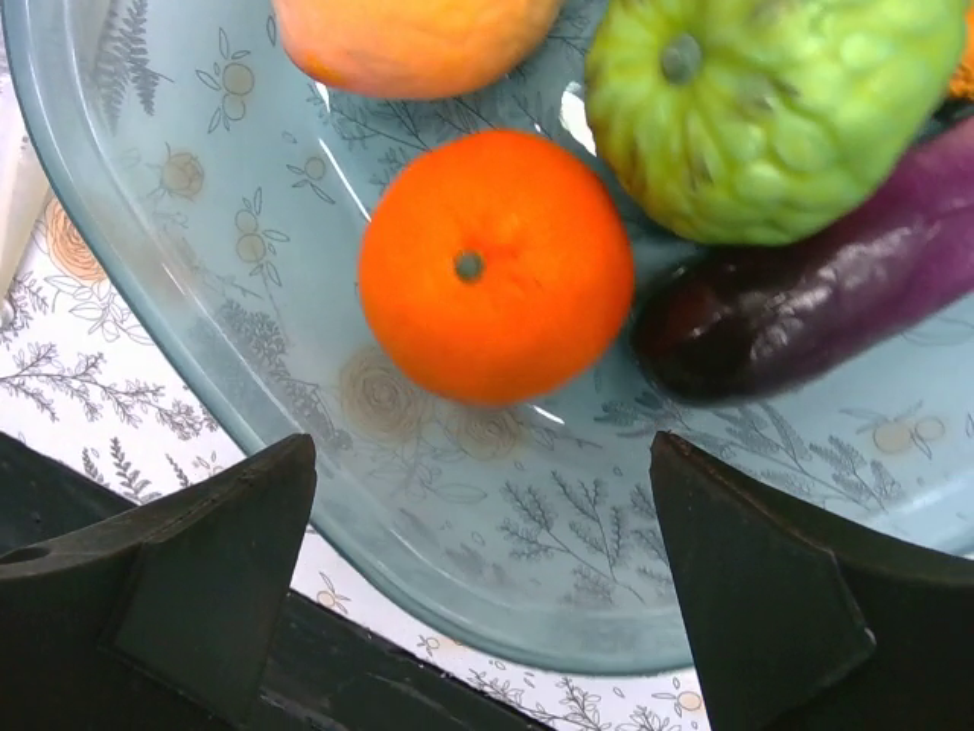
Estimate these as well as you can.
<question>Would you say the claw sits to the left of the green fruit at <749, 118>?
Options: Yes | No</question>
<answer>Yes</answer>
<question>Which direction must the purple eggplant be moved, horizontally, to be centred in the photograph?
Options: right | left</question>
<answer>left</answer>
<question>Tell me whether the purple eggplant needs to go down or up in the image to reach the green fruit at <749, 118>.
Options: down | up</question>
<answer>up</answer>
